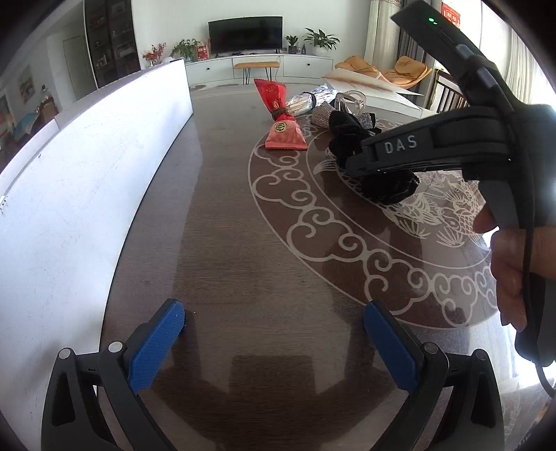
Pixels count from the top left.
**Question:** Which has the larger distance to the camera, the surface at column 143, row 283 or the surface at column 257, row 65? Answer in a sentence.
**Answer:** That's the surface at column 257, row 65.

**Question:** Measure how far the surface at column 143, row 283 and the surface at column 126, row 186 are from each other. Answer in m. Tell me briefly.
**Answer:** Straight line: 0.083 m.

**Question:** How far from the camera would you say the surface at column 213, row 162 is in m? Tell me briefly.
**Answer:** Estimated at 0.197 m.

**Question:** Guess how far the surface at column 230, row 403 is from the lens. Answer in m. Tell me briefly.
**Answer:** Approximately 0.084 m.

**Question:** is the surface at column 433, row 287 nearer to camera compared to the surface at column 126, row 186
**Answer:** Yep

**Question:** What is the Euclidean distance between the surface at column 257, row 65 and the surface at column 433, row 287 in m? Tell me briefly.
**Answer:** Estimated: 2.589 m.

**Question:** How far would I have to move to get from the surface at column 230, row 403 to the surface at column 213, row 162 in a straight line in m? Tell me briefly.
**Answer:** roughly 0.200 m

